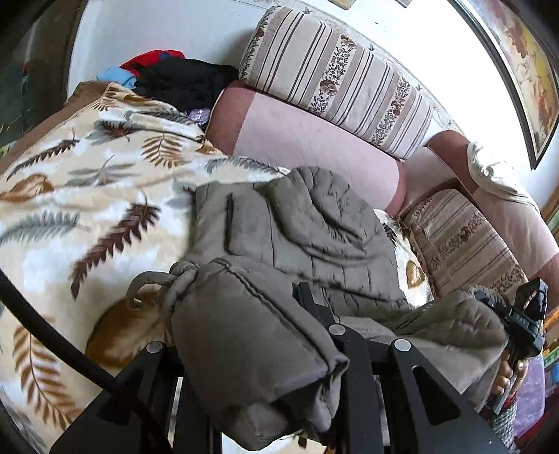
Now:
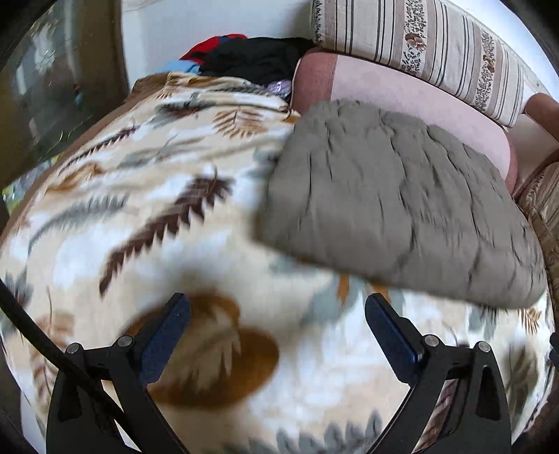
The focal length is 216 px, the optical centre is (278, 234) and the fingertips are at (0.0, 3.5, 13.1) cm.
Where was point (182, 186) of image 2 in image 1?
[123, 211]
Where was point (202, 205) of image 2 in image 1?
[139, 227]
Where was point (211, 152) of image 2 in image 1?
[143, 182]
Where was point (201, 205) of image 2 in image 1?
[138, 227]
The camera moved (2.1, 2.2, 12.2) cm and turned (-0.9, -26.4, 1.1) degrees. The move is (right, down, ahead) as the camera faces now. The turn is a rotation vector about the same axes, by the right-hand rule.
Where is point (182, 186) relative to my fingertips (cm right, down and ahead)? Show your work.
Match in image 1: (123, 211)
Lens distortion: too large to triangulate
Depth by eye ~ 26.2 cm
Right of the camera ~ -12.7 cm
Down from the camera ~ -6.3 cm
From the fingertips = (right, down, depth) - fingertips = (-12.7, -6.3, 26.2) - (0.0, 3.5, 13.1) = (-12.7, -9.8, 13.1) cm
Between the fingers? no
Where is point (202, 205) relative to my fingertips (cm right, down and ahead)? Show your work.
Match in image 1: (139, 227)
Lens distortion: too large to triangulate
Depth by eye ~ 24.9 cm
Right of the camera ~ -9.2 cm
Down from the camera ~ -3.5 cm
From the fingertips = (right, down, depth) - fingertips = (-9.2, -3.5, 24.9) - (0.0, 3.5, 13.1) = (-9.2, -7.0, 11.8) cm
Between the fingers? no
